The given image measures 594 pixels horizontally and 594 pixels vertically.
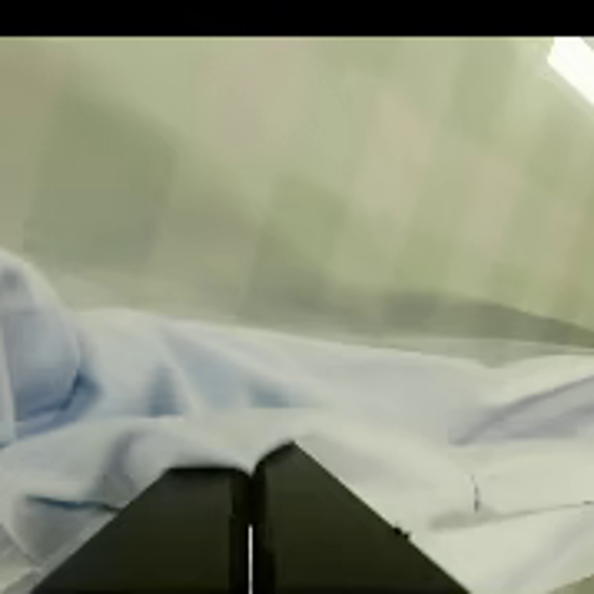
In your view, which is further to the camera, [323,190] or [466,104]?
[466,104]

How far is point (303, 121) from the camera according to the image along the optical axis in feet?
0.821

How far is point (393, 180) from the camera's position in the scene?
0.292 metres

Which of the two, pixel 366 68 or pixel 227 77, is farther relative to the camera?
pixel 366 68

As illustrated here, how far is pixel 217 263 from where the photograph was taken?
237 millimetres

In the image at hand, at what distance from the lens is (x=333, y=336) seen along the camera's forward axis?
29.0cm

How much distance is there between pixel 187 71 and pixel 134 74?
0.056ft

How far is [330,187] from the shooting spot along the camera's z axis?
0.267m

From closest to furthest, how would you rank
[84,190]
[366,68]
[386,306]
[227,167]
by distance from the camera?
1. [84,190]
2. [227,167]
3. [366,68]
4. [386,306]

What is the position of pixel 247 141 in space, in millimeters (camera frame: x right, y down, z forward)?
(-15, -46, 235)

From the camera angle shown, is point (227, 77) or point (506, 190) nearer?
point (227, 77)

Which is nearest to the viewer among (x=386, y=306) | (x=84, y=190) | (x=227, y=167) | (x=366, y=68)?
(x=84, y=190)

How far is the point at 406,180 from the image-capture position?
29.8 cm

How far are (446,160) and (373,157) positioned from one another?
47 millimetres

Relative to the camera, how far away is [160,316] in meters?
0.220

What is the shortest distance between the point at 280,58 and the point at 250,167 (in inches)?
1.29

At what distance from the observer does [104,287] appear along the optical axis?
0.209 metres

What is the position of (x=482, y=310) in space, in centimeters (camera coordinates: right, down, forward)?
(8.5, 0.6, 36.8)

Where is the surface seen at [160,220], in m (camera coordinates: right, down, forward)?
(-0.037, -0.021, 0.218)

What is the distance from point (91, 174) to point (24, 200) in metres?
0.019

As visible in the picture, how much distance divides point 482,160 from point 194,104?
0.156m

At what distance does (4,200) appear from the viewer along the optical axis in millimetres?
183

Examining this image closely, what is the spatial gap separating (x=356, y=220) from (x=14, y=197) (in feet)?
0.426
